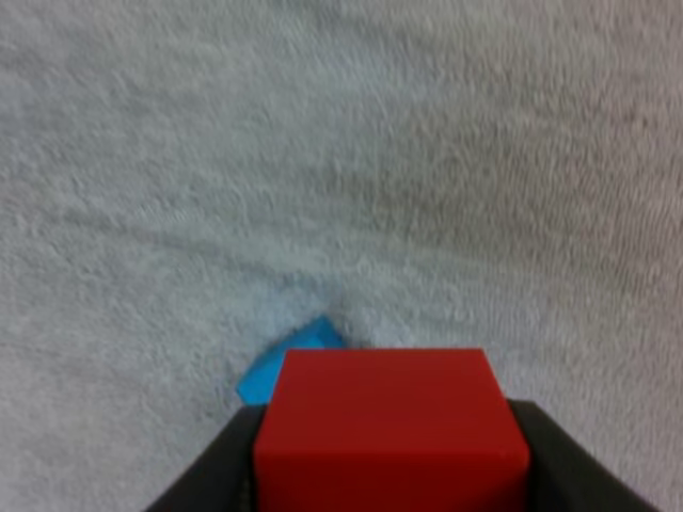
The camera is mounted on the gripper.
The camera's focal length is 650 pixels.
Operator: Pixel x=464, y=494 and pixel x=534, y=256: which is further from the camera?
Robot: Pixel x=534, y=256
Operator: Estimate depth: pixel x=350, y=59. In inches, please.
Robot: Approximately 10.6 inches
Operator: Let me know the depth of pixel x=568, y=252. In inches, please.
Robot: Approximately 11.1 inches
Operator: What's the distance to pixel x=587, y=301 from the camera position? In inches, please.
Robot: Approximately 11.2 inches
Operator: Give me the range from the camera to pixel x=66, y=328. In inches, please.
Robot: Approximately 11.6 inches
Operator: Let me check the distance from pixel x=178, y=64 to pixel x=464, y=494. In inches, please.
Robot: Approximately 9.1 inches
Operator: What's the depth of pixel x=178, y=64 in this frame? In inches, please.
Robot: Approximately 10.7 inches
